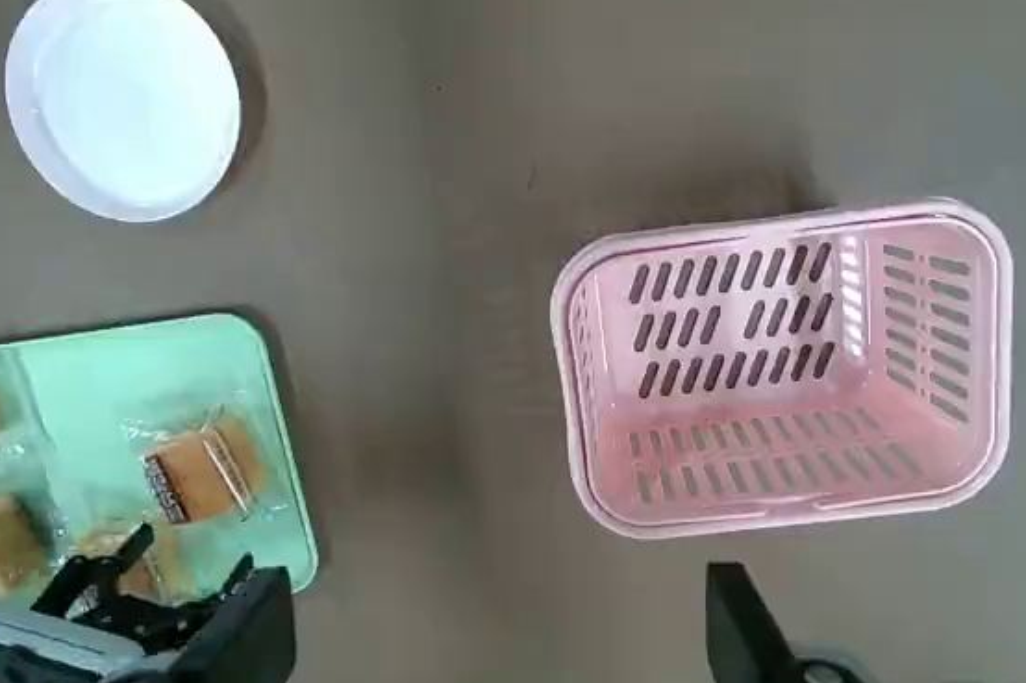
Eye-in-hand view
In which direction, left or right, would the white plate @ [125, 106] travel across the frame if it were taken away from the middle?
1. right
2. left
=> 2. left
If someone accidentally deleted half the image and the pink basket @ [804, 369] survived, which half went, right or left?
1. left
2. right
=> 1. left
